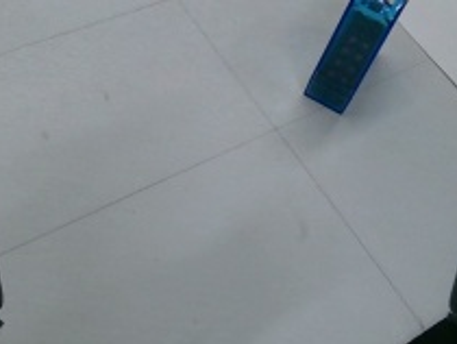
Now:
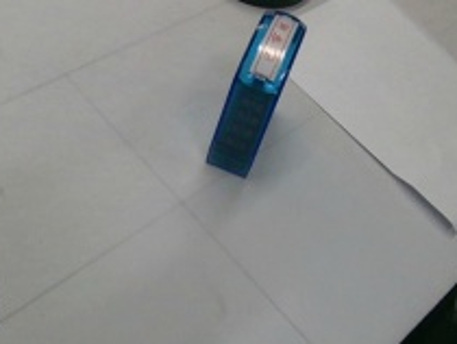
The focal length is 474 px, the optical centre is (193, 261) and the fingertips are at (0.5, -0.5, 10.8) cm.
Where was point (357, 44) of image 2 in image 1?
out of view
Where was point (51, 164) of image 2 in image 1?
[154, 77]
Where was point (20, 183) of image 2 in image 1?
[124, 91]
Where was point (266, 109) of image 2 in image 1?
[372, 47]
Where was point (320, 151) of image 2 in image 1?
[422, 97]
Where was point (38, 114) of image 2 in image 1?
[146, 30]
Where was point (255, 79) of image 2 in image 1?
[371, 3]
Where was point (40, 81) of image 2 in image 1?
[151, 0]
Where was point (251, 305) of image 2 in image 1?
[332, 232]
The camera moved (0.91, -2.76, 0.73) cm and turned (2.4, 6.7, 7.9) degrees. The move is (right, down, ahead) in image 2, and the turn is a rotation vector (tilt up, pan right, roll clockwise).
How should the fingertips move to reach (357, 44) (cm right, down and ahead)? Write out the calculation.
In image 1: out of view, so can't triangulate
Estimated depth ≈ 27.9 cm
Right of the camera = (x - centre x) * depth / focal length = (357 - 193) * 27.9 / 474 = 9.7 cm
Down from the camera = (y - centre y) * depth / focal length = (44 - 261) * 27.9 / 474 = -12.8 cm
Offset = (right, down, depth) - fingertips = (9.7, -12.8, 27.9) - (0.5, -0.5, 10.8) = (9.2, -12.3, 17.1) cm
Between the fingers? no
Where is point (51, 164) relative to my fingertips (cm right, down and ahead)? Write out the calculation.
In image 1: (154, 77)
Lens distortion: small
Without the rotation = (154, 77) rotated by (-2.4, -6.7, -7.9) degrees = (75, 107)
Parallax in y = 107 - 164 = -57 px
Pixels from centre = 107 - 261 = -154 px
Depth = (focal length * move down - pixels from centre * move ahead) / parallax = (474 * (-2.76) - (-154) * 0.73) / (-57) = (-1308.24 - (-112.42)) / (-57) = -1195.82 / (-57) = 21.0 cm
Right of the camera = (x - centre x) * depth / focal length = (51 - 193) * 21.0 / 474 = -6.3 cm
Down from the camera = (y - centre y) * depth / focal length = (164 - 261) * 21.0 / 474 = -4.3 cm
Offset = (right, down, depth) - fingertips = (-6.3, -4.3, 21.0) - (0.5, -0.5, 10.8) = (-6.8, -3.8, 10.2) cm
Between the fingers? no
